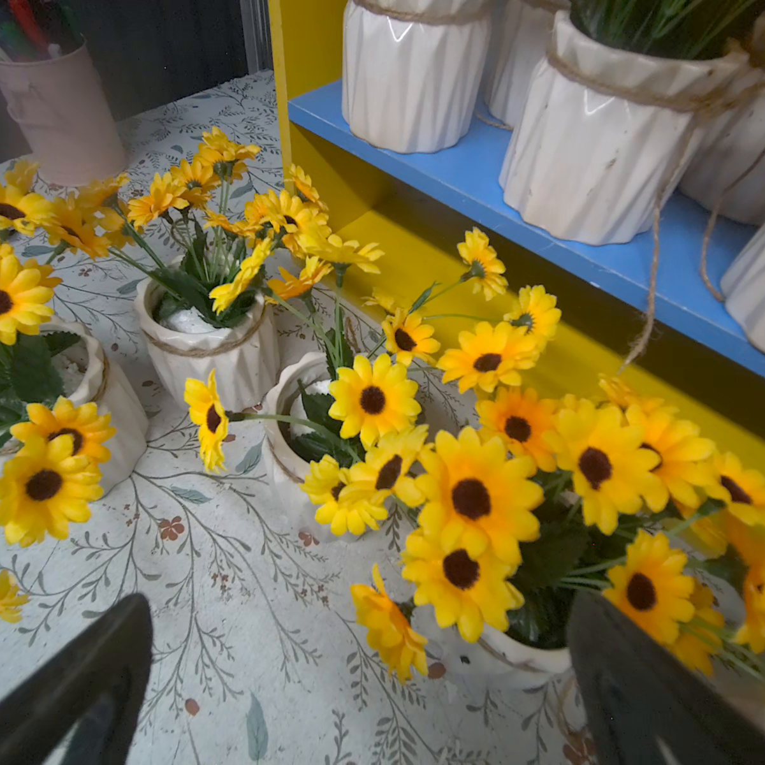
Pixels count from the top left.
Where is the sunflower pot near (597, 155) left-right relative to the gripper fingers, and how far in millimetres?

right 109 mm

Along the gripper's pointing direction, how far is the fingertip plane from the sunflower pot near (597, 155) in millimetres?

approx. 167 mm

Check whether the white twine-wrapped pot near (240, 352) sits less than 100 mm away from the jaw tips. (yes/no)

no

